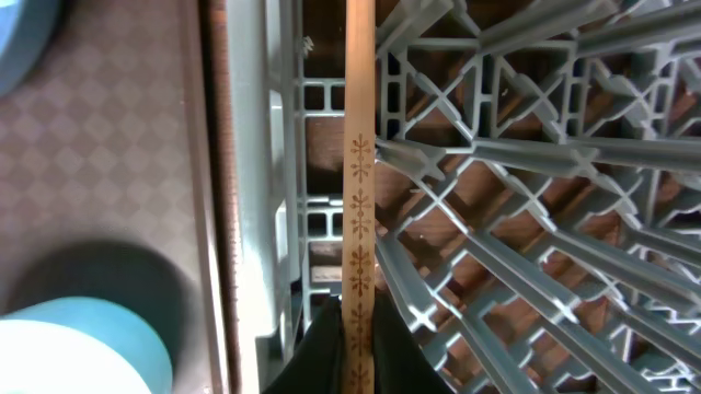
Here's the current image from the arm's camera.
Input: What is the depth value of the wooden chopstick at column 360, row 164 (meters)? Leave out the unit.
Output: 0.087
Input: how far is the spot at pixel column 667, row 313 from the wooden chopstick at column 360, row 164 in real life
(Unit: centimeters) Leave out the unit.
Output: 25.1
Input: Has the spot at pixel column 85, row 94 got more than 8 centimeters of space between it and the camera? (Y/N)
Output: Y
